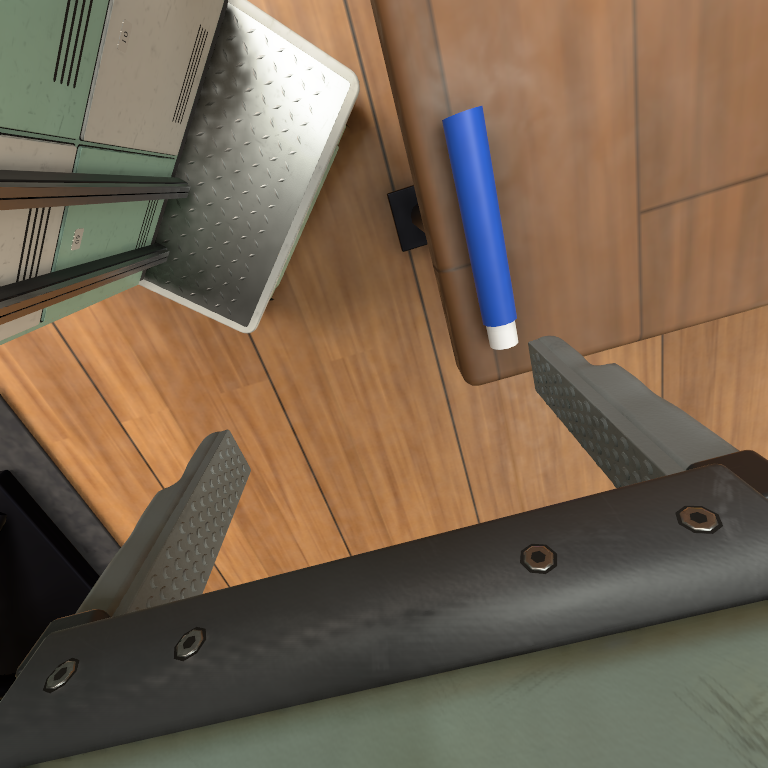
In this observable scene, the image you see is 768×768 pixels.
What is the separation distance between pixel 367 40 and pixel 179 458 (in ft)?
3.986

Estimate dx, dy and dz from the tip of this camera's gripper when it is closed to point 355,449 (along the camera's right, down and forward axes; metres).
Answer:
(-0.090, 0.199, 1.171)

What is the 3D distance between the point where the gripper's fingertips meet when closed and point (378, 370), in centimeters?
105.9

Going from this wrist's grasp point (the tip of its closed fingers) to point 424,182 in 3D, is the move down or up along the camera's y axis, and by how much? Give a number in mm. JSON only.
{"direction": "up", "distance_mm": 150}

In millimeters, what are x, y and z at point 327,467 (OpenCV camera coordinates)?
(-183, 270, 1349)

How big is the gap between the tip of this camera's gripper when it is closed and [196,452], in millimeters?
65

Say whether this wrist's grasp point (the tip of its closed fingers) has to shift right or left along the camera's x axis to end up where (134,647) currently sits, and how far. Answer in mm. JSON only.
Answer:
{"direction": "left", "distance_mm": 36}

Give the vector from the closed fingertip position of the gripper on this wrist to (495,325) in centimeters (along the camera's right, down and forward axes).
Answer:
(8.4, -5.3, 15.8)

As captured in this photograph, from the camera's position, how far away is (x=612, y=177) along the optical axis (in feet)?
0.960

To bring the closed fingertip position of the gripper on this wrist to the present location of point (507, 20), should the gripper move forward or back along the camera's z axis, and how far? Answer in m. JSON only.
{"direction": "forward", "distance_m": 0.100}

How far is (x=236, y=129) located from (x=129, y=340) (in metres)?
0.648

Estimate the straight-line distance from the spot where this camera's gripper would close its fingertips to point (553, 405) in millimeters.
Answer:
58

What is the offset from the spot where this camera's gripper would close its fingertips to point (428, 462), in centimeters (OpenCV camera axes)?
(14.6, 24.7, 120.5)

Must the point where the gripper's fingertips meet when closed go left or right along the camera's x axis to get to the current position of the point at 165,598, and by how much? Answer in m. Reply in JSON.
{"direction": "left", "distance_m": 0.050}

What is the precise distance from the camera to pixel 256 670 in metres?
0.053

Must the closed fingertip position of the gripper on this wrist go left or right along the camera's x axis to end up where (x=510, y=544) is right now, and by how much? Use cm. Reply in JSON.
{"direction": "right", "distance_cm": 1.9}

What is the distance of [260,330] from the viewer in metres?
1.143

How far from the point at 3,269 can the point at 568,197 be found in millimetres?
610

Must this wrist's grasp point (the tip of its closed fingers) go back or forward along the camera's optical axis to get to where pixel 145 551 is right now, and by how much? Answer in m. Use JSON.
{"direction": "back", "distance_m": 0.051}

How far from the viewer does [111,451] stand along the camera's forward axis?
128.7cm
